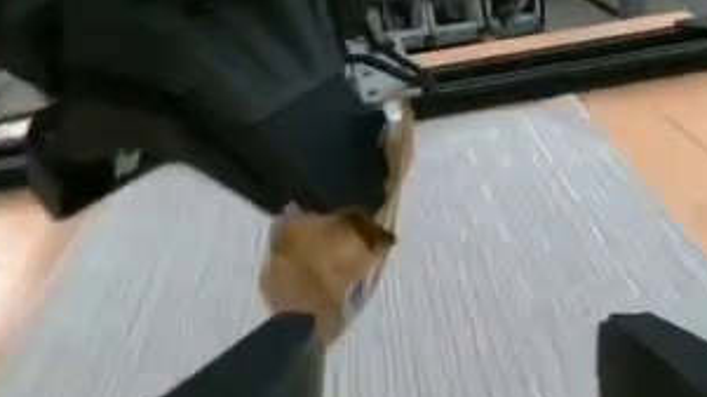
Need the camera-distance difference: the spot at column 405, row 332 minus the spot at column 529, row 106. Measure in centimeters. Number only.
-24

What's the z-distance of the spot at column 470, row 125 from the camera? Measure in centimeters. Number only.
58

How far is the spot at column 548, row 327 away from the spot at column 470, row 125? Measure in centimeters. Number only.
26

